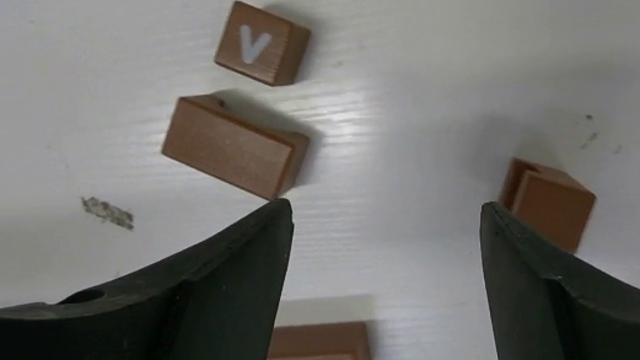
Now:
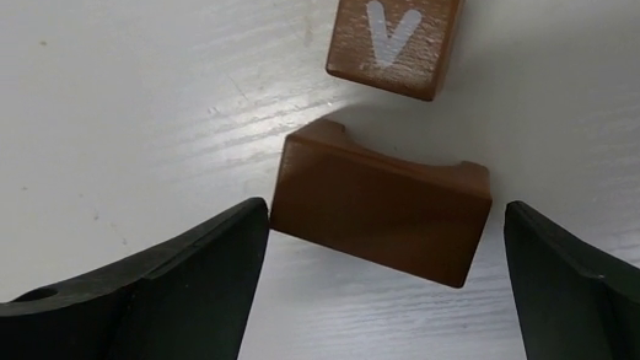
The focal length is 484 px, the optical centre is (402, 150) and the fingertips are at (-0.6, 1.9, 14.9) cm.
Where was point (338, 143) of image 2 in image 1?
[212, 106]
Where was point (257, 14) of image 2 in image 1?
[182, 23]
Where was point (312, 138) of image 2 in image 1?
[200, 99]
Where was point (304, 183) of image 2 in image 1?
[191, 125]
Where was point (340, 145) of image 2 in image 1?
[213, 107]
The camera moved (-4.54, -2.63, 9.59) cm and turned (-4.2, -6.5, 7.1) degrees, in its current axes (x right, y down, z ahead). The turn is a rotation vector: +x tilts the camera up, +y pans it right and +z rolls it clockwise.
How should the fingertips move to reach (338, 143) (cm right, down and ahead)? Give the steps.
Same point in image 1: (212, 106)
Lens distortion: small
Without the rotation = (212, 106) rotated by (4.2, 6.5, -7.1) degrees = (266, 92)
Parallax in x = 266 - 338 = -72 px
Pixels from centre = 266 - 402 = -136 px
Depth = (focal length * move right - pixels from centre * move ahead) / parallax = (484 * (-4.54) - (-136) * 9.59) / (-72) = (-2197.36 - (-1304.24)) / (-72) = -893.12 / (-72) = 12.4 cm
Right of the camera = (x - centre x) * depth / focal length = (338 - 402) * 12.4 / 484 = -1.6 cm
Down from the camera = (y - centre y) * depth / focal length = (143 - 150) * 12.4 / 484 = -0.2 cm
Offset = (right, down, depth) - fingertips = (-1.6, -0.2, 12.4) - (-0.6, 1.9, 14.9) = (-1.0, -2.1, -2.5) cm
If I closed now, would that point be between the fingertips? no
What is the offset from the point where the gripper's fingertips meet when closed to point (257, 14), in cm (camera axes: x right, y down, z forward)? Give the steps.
Same point in image 1: (182, 23)
Lens distortion: small
Without the rotation = (182, 23) rotated by (4.2, 6.5, -7.1) degrees = (226, 15)
Parallax in x = 226 - 257 = -31 px
Pixels from centre = 226 - 402 = -176 px
Depth = (focal length * move right - pixels from centre * move ahead) / parallax = (484 * (-4.54) - (-176) * 9.59) / (-31) = (-2197.36 - (-1687.84)) / (-31) = -509.52 / (-31) = 16.4 cm
Right of the camera = (x - centre x) * depth / focal length = (257 - 402) * 16.4 / 484 = -4.9 cm
Down from the camera = (y - centre y) * depth / focal length = (14 - 150) * 16.4 / 484 = -4.6 cm
Offset = (right, down, depth) - fingertips = (-4.9, -4.6, 16.4) - (-0.6, 1.9, 14.9) = (-4.3, -6.5, 1.5) cm
If I closed now, would that point be between the fingertips? no
